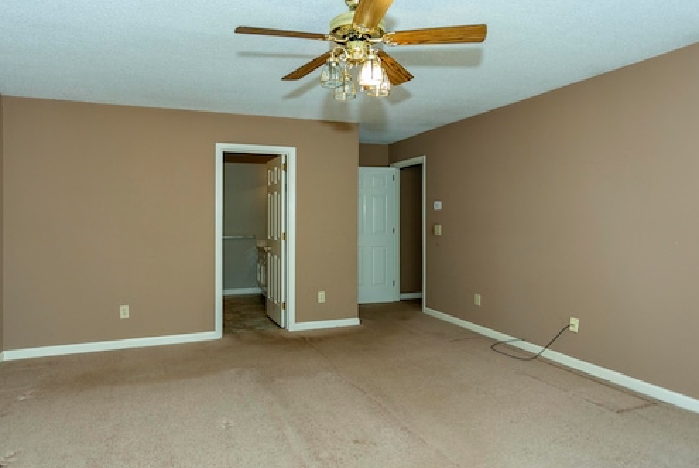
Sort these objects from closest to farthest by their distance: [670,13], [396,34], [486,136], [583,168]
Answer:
[396,34]
[670,13]
[583,168]
[486,136]

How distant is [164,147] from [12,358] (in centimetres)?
233

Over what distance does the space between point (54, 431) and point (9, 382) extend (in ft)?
3.77

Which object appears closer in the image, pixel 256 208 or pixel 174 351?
pixel 174 351

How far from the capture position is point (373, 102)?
426 cm

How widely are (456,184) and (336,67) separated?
10.7 ft

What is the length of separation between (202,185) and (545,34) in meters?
3.29

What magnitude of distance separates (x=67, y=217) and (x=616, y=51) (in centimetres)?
463

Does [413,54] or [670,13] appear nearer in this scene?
[670,13]

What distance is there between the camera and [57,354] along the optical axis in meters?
4.00

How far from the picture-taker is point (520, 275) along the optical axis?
4330 mm

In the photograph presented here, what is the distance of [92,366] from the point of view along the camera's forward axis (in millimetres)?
3683

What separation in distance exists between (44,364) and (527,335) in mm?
4307

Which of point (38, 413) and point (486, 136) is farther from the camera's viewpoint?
point (486, 136)

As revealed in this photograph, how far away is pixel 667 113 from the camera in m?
3.07

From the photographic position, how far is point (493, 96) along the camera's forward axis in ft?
13.5

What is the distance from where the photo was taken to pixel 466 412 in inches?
114

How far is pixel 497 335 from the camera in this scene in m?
4.59

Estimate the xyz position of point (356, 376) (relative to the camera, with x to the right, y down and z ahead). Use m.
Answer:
(0.05, 1.11, 3.50)

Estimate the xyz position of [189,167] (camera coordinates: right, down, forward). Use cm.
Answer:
(-162, -67, 443)

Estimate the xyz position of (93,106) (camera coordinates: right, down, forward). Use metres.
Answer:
(-2.42, -1.20, 4.09)

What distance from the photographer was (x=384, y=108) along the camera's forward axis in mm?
4468

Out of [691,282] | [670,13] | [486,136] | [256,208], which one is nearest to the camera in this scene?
[670,13]
